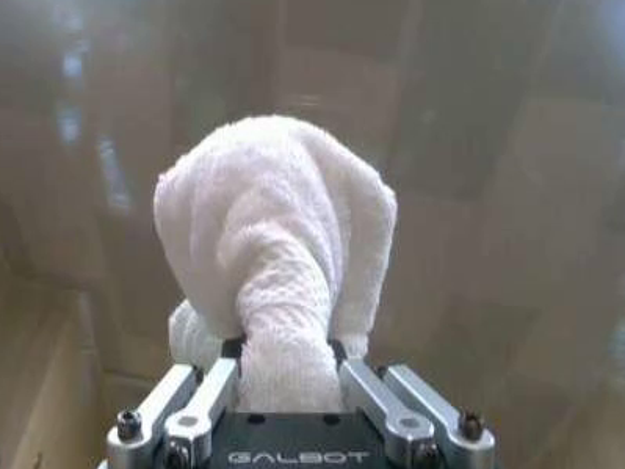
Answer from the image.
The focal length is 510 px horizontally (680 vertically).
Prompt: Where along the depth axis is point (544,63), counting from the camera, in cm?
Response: 114.3 centimetres

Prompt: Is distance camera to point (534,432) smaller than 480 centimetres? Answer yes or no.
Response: yes

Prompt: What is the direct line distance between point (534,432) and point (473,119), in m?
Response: 1.190 metres

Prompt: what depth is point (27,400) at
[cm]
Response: 171.2 centimetres

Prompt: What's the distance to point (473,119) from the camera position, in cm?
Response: 124.7 centimetres

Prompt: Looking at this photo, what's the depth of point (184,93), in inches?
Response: 50.8 inches

